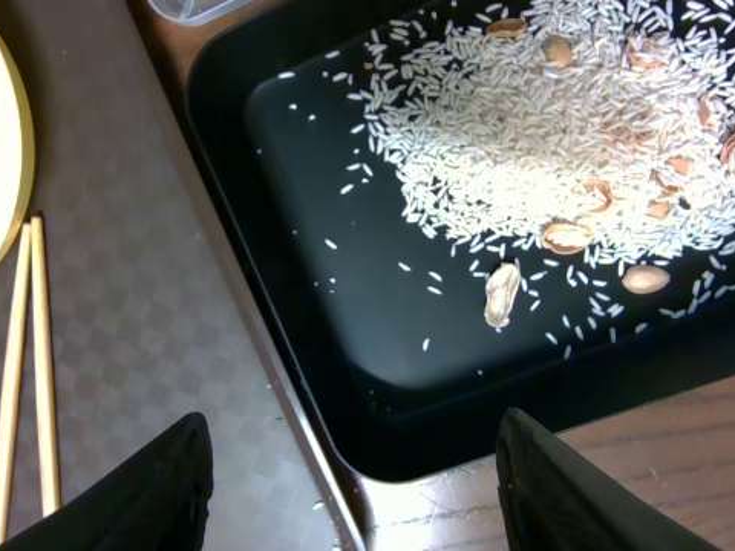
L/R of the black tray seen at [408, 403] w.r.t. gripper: right
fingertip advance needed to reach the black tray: 11 cm
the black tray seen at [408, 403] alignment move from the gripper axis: right: 3 cm and down: 8 cm
